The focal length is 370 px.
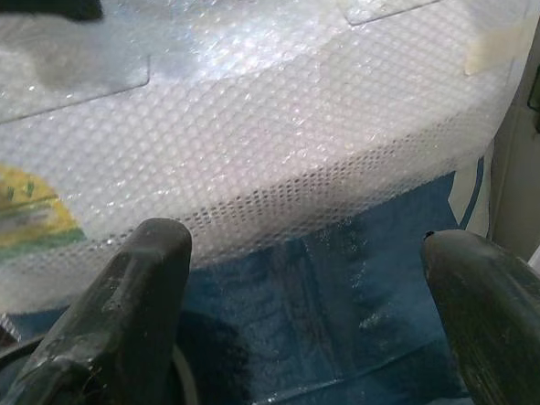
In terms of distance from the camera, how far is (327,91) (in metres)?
0.276

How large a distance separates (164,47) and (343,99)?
5.30 inches

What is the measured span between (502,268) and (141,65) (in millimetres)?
226

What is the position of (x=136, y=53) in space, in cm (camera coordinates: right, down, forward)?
(-8.2, -9.1, 22.7)

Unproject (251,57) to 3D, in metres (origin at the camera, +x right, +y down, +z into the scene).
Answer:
(-0.012, -0.097, 0.247)

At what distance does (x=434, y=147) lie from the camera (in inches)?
14.28

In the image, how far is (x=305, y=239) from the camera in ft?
1.174

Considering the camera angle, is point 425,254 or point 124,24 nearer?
point 425,254

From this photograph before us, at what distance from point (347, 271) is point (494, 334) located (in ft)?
1.097

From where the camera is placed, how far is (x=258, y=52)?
247 millimetres

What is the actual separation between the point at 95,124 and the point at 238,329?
248mm

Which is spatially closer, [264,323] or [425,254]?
[425,254]

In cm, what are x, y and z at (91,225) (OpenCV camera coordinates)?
(-13.4, 1.7, 28.1)

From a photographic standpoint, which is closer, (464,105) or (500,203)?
(464,105)

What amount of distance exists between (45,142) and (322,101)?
0.628 feet

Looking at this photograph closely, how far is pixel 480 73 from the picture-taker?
1.079 ft

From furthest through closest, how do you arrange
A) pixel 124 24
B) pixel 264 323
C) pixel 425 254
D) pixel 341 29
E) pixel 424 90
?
pixel 264 323 > pixel 424 90 > pixel 341 29 > pixel 124 24 > pixel 425 254

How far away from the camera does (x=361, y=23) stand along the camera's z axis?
26.2cm

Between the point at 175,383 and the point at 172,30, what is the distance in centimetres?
22.9

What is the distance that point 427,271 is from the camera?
0.098 metres

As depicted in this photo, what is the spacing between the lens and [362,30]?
0.868 ft

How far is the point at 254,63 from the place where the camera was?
0.249m

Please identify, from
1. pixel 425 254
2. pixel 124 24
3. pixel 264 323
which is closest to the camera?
pixel 425 254
